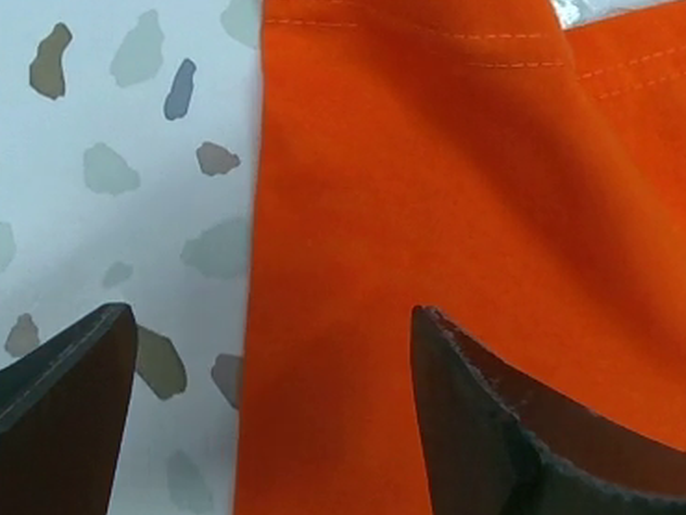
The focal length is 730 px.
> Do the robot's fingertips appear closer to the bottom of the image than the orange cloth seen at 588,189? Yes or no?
Yes.
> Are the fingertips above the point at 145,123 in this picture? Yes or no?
No.
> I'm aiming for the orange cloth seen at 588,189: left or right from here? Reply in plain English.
With respect to the fingers, the orange cloth seen at 588,189 is located on the right.
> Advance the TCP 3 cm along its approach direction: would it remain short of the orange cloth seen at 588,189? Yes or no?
yes
